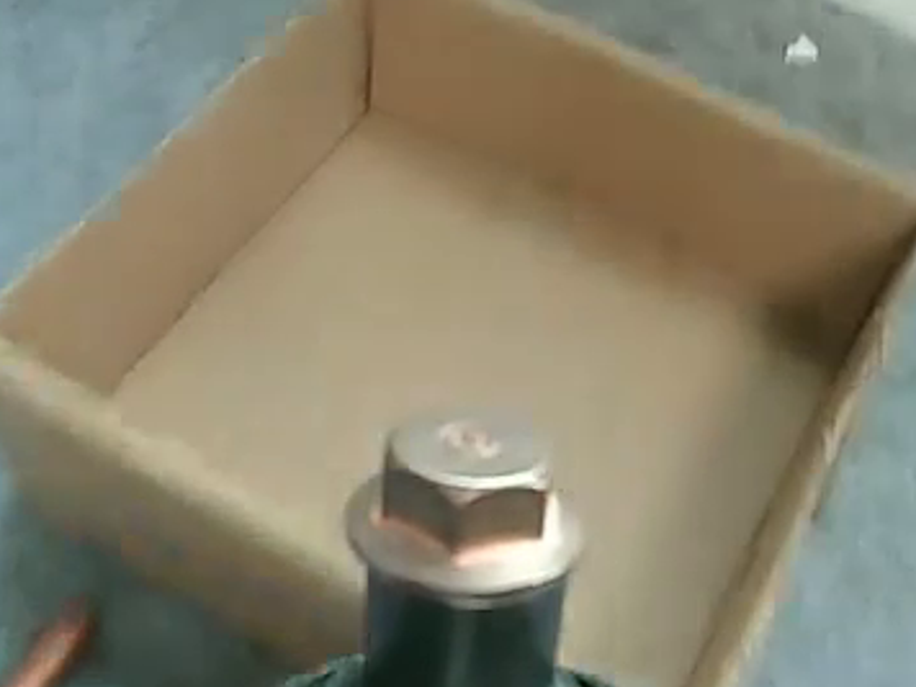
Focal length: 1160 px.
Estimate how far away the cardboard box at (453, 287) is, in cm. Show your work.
Physical span ≈ 15.8 cm
Opposite edges: (286, 655), (572, 25)
Span in the image = √((572 − 286)² + (655 − 25)²) = 692 px
Depth = focal length × physical span ÷ span in the image = 1160 × 15.8 ÷ 692 = 26.5 cm
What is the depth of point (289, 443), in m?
0.265
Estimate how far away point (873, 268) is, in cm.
27.9
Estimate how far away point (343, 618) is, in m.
0.210
